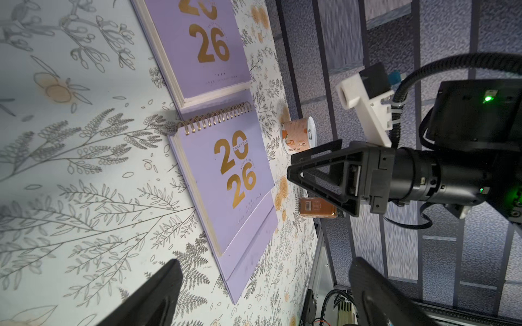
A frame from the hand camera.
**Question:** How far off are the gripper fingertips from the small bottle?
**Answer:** Looks like 38.1 centimetres.

